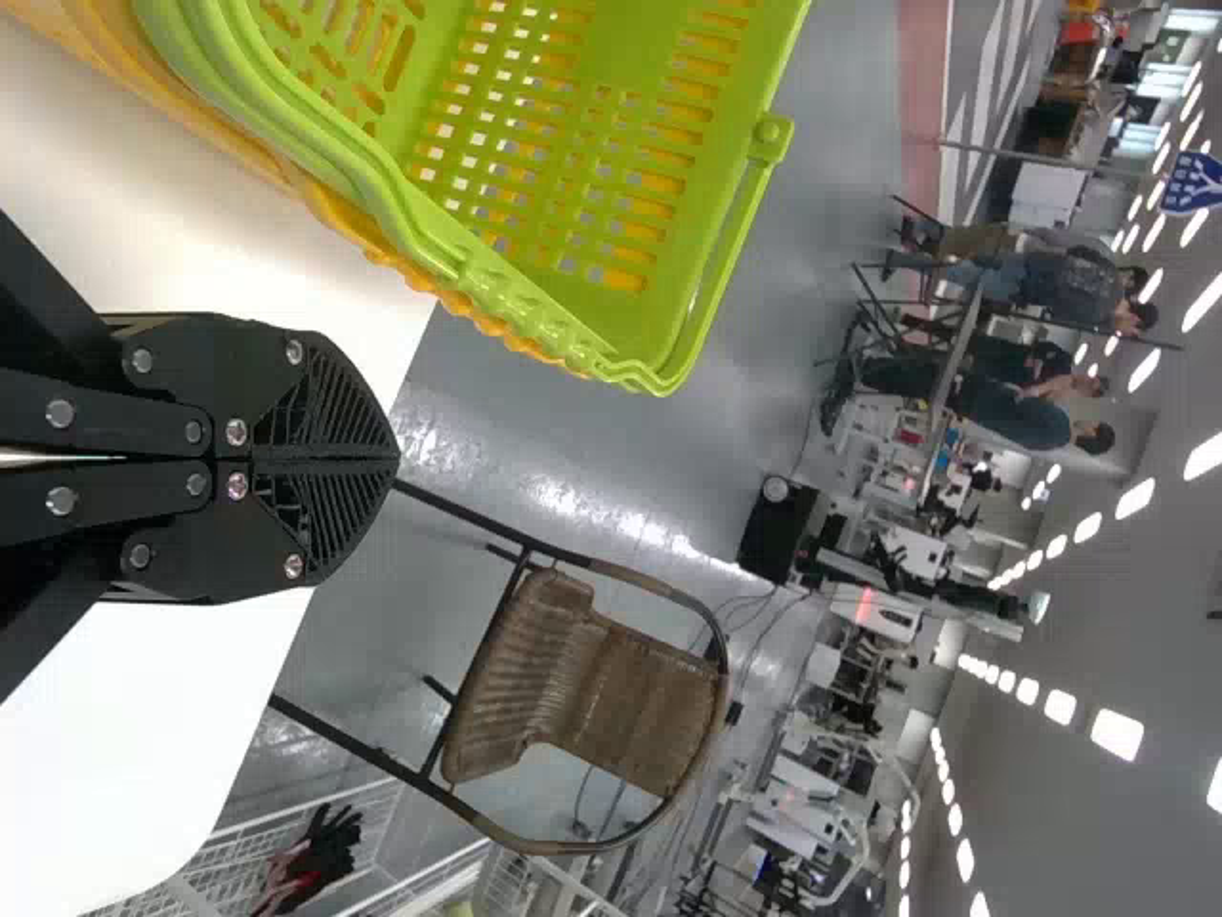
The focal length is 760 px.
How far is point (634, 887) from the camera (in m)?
5.058
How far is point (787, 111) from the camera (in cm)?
294.6
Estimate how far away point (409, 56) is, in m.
0.393
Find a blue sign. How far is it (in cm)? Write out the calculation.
Location: (1194, 182)
Opposite edges: (1191, 153), (1191, 211)
Size in the image = 211 - 153 = 58 px
Actual size ≈ 37.8 cm
Depth = focal length · actual size / size in the image = 760 · 37.8 / 58 = 495.3 cm
